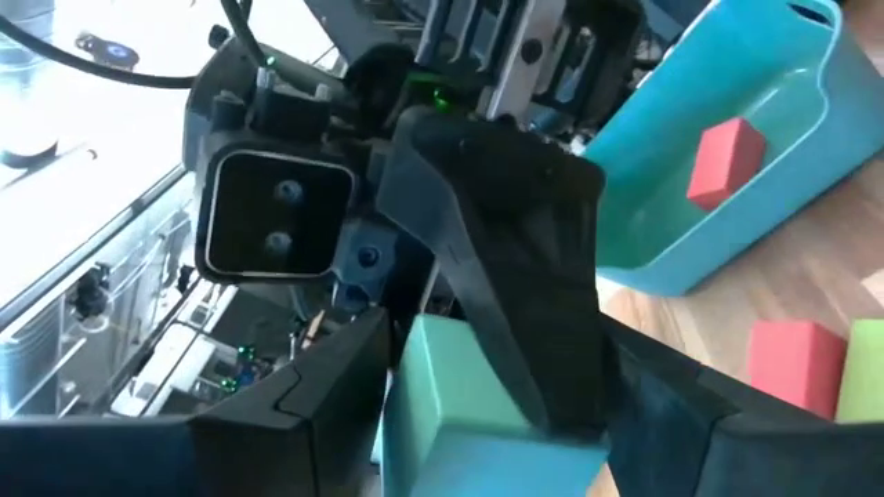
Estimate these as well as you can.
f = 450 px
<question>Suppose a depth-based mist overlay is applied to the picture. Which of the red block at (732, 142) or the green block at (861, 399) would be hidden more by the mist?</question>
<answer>the red block</answer>
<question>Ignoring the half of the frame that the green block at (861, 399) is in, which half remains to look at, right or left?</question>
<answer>left</answer>
